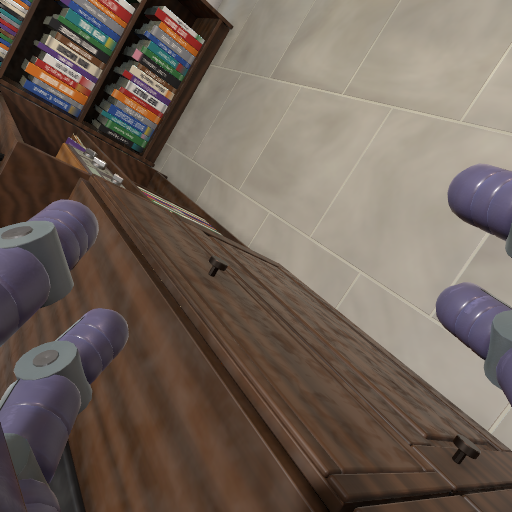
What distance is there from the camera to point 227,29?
2.112 m

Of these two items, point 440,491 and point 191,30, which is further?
point 191,30

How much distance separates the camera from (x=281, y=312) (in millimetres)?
651

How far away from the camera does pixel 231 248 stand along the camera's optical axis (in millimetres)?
945

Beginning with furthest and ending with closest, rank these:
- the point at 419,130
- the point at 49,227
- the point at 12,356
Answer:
the point at 419,130 > the point at 12,356 > the point at 49,227

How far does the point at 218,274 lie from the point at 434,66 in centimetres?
94.5

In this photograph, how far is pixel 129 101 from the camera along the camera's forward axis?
2031 mm

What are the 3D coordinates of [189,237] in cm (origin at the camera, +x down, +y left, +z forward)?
(-3.4, 12.2, 78.2)

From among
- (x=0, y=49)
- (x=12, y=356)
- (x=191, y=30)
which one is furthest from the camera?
(x=191, y=30)

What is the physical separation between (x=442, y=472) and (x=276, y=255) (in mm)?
979

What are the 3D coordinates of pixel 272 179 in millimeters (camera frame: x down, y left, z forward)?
(-270, -58, 1505)

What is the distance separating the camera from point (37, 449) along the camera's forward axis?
110 mm

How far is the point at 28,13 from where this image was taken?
1.671 meters

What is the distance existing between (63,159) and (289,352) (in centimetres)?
105.9

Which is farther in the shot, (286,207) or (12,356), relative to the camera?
(286,207)

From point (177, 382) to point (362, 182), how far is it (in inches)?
37.39

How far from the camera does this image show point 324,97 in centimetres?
145.6

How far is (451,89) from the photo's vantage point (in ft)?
3.664

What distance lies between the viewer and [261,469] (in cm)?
31.6

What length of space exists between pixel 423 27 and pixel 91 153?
105.9 centimetres

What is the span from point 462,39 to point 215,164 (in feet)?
3.264

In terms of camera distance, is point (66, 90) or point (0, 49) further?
point (66, 90)

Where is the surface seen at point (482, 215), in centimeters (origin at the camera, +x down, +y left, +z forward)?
(-1.2, -6.7, 12.6)
